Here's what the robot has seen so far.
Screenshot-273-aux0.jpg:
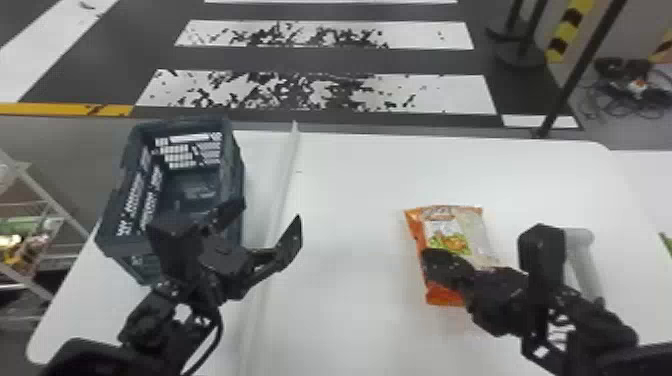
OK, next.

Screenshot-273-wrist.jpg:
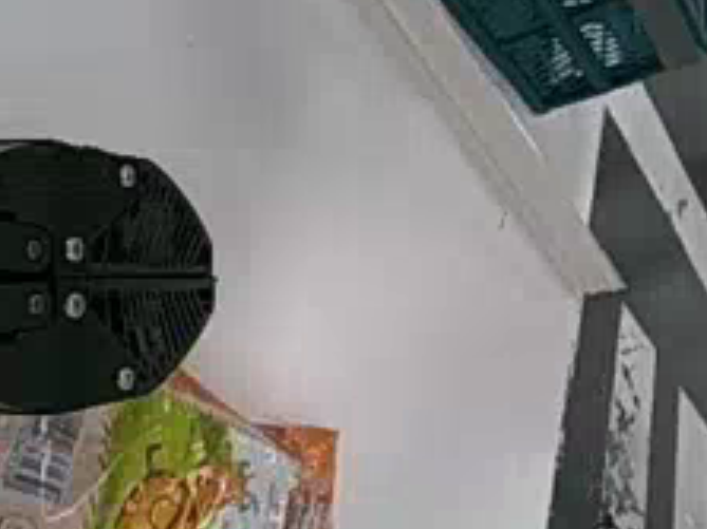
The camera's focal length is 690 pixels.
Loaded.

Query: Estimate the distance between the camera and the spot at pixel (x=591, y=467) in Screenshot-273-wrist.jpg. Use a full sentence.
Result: The image puts the spot at pixel (x=591, y=467) in Screenshot-273-wrist.jpg at a depth of 225.8 cm.
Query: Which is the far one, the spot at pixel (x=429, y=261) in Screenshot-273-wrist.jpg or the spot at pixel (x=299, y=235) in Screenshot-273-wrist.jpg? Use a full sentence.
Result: Checking the spot at pixel (x=429, y=261) in Screenshot-273-wrist.jpg against the spot at pixel (x=299, y=235) in Screenshot-273-wrist.jpg, the farther from the camera turns out to be the spot at pixel (x=429, y=261) in Screenshot-273-wrist.jpg.
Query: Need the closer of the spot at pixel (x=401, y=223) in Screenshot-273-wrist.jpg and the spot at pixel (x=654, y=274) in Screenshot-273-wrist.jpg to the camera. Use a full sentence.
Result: Comparing the spot at pixel (x=401, y=223) in Screenshot-273-wrist.jpg and the spot at pixel (x=654, y=274) in Screenshot-273-wrist.jpg, the smaller distance from the camera belongs to the spot at pixel (x=401, y=223) in Screenshot-273-wrist.jpg.
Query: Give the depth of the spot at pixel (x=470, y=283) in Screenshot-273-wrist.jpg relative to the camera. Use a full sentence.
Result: The estimated depth of the spot at pixel (x=470, y=283) in Screenshot-273-wrist.jpg from the camera is 49.6 cm.
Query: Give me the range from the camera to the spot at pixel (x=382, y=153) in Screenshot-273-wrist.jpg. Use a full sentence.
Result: Measured from the camera, the spot at pixel (x=382, y=153) in Screenshot-273-wrist.jpg is 44.6 cm away.
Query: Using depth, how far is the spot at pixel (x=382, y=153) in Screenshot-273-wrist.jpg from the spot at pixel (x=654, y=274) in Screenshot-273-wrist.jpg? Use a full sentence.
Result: Taking depth into account, the spot at pixel (x=382, y=153) in Screenshot-273-wrist.jpg and the spot at pixel (x=654, y=274) in Screenshot-273-wrist.jpg are 299.4 cm apart.
